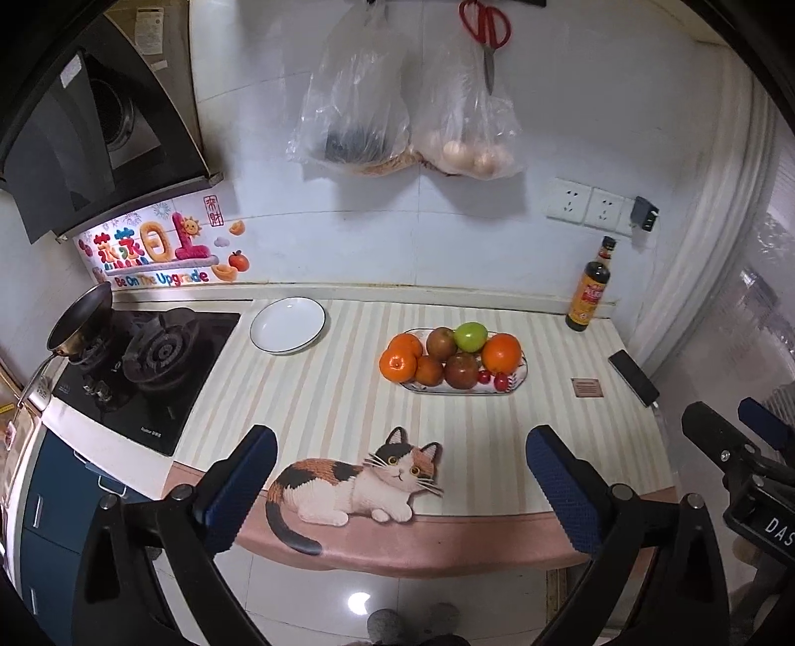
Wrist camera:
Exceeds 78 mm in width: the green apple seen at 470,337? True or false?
false
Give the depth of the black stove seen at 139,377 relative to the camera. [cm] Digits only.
51.1
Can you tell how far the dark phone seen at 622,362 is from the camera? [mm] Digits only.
583
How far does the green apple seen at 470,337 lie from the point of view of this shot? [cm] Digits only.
52.8
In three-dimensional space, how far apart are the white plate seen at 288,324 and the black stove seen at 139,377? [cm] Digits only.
40.2
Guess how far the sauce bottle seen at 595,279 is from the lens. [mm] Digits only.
560
